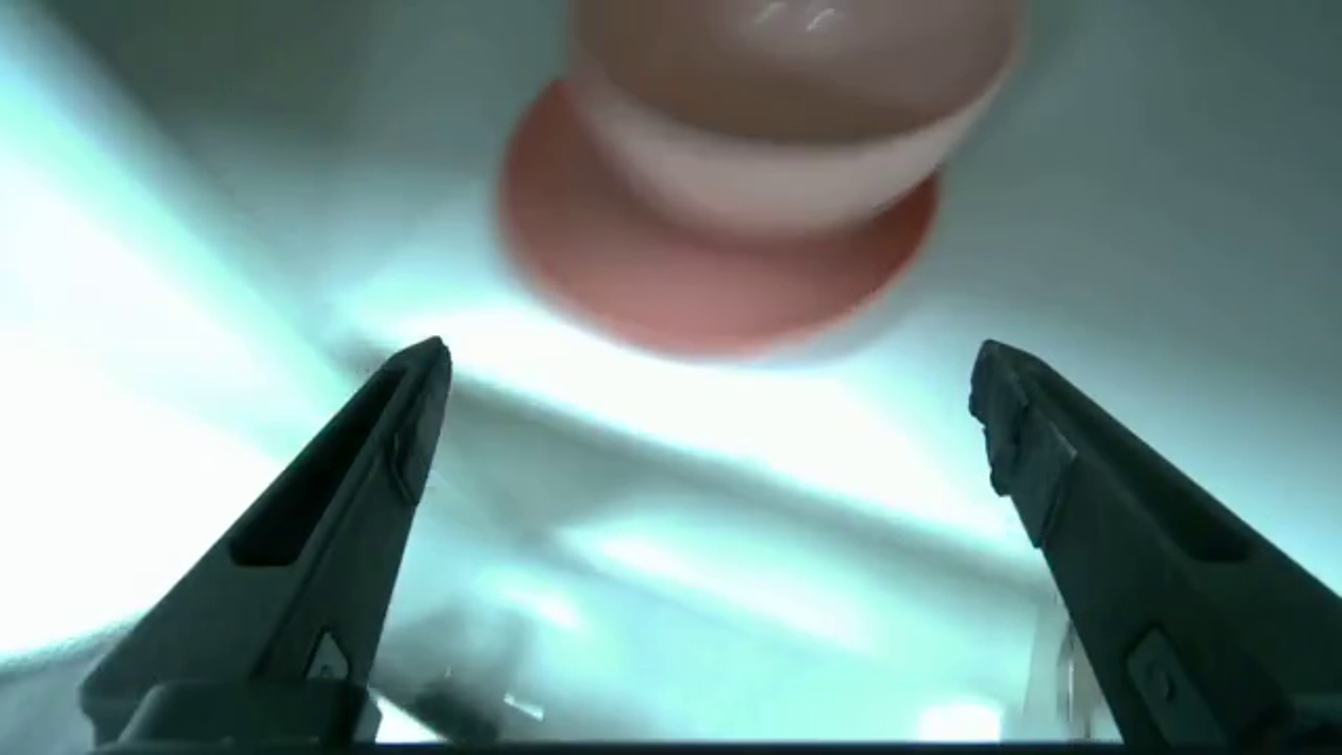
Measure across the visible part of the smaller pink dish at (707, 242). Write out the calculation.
Real size: about 14.3 cm
Endpoints: (500, 190), (884, 288)
Apparent size = sqrt((884 - 500)^2 + (288 - 190)^2) = 396 px
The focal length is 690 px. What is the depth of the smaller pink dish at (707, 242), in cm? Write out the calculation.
Distance = focal length * real size / apparent size = 690 * 14.3 / 396 = 24.9 cm
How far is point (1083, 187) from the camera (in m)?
0.244
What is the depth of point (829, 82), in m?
0.262
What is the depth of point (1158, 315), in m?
0.222
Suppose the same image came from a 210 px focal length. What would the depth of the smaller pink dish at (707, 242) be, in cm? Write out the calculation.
Distance = focal length * real size / apparent size = 210 * 14.3 / 396 = 7.6 cm
